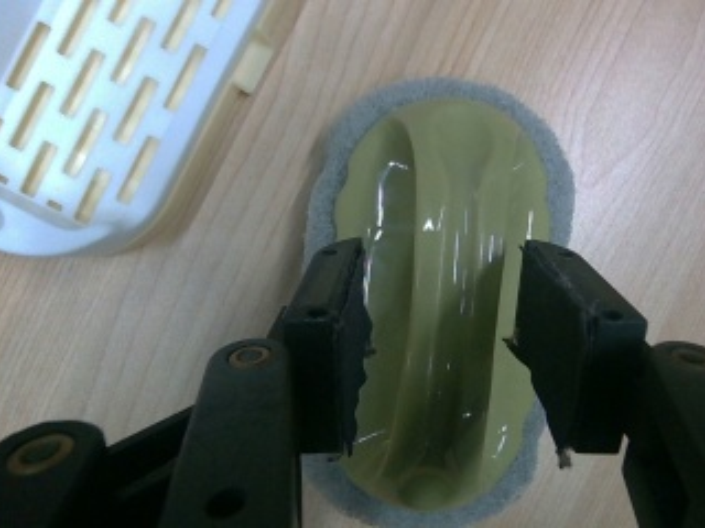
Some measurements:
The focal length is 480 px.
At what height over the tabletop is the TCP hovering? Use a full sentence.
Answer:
The tool tip's height over the tabletop is 5.0 centimeters.
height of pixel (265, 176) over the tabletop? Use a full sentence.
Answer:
Pixel (265, 176) is 0.0 centimeters above the tabletop.
